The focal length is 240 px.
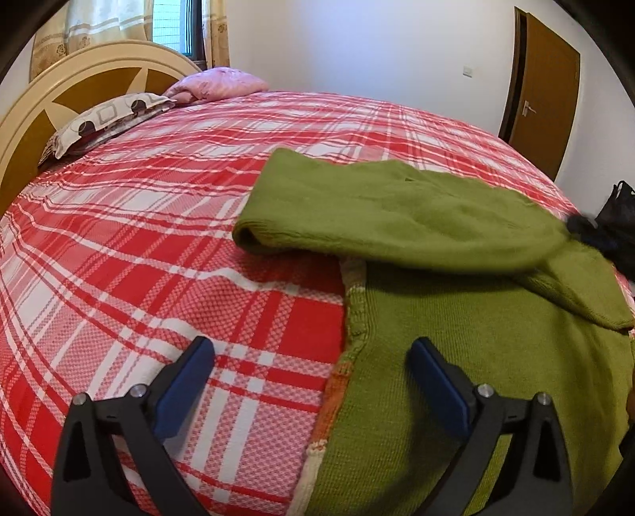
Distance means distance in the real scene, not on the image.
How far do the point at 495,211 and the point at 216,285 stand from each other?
0.886ft

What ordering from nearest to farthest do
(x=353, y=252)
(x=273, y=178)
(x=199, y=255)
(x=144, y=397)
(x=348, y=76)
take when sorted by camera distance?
(x=144, y=397), (x=353, y=252), (x=199, y=255), (x=273, y=178), (x=348, y=76)

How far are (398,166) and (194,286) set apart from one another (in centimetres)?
23.9

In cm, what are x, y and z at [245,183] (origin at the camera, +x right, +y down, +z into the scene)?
(-6.7, -9.0, 23.6)

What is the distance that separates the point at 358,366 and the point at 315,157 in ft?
0.850

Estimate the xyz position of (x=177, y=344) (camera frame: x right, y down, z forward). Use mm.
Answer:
(-64, 36, 101)

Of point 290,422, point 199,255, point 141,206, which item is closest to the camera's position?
point 290,422

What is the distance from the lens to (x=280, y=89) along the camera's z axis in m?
1.765

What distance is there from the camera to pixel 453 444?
0.230 ft

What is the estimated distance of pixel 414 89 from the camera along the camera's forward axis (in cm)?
151.1

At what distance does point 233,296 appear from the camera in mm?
127

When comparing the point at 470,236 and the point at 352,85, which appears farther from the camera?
the point at 352,85

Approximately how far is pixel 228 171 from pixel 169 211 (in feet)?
0.319

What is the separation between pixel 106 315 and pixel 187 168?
0.780 ft

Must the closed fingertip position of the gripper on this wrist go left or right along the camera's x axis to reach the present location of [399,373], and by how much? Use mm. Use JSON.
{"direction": "right", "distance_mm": 40}

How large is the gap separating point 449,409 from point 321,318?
0.075m

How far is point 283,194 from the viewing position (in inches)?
6.56

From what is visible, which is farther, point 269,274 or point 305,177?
point 305,177

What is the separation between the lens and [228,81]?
95.4 cm

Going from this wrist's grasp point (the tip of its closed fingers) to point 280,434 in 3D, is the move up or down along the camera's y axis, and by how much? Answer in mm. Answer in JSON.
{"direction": "down", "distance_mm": 31}

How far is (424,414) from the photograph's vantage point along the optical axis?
8.2 centimetres

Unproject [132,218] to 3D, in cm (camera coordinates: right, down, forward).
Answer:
(-17.3, -5.0, 18.6)

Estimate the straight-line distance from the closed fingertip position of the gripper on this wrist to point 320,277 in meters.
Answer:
0.033

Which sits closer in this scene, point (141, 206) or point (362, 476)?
point (362, 476)

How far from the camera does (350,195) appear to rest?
0.186 meters

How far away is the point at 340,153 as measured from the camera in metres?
0.295

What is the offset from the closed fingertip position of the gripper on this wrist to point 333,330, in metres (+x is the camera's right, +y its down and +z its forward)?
(0.011, -0.005, -0.014)
